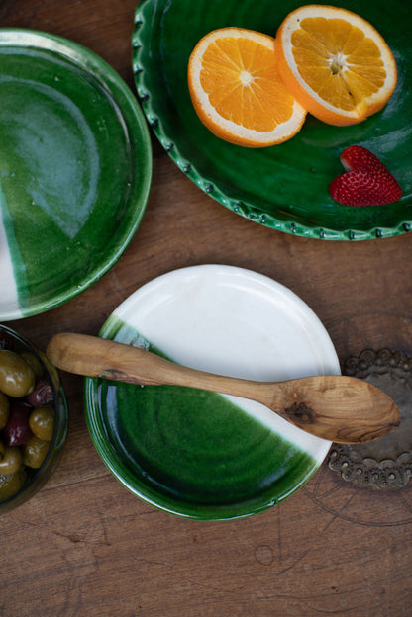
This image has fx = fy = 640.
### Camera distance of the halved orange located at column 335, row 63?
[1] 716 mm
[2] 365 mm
2

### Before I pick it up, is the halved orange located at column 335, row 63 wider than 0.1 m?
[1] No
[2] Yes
1

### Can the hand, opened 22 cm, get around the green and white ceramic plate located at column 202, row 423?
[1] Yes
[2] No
1

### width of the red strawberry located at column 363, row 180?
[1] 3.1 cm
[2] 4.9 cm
1

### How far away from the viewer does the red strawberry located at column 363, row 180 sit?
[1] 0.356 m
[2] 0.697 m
1

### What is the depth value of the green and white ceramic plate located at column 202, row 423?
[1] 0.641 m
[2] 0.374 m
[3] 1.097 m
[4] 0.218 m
2

